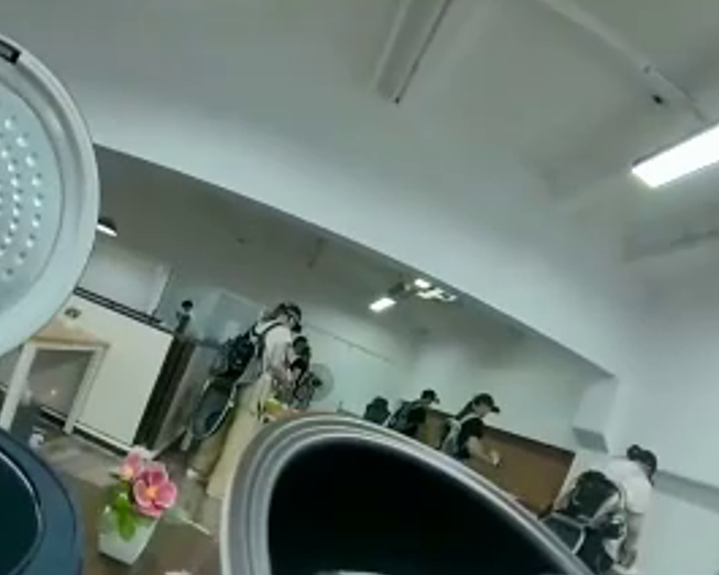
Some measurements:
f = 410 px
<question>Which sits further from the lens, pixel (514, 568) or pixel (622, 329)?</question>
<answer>Pixel (622, 329), I'd say.</answer>
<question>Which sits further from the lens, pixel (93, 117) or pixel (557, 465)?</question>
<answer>Pixel (557, 465), I'd say.</answer>
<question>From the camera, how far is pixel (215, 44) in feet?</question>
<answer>Somewhere near 10.0 feet.</answer>
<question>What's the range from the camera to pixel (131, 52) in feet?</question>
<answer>Close to 9.5 feet.</answer>
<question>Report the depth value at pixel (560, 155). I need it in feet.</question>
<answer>10.7 feet.</answer>
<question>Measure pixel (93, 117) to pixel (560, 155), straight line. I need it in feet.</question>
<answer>12.0 feet</answer>
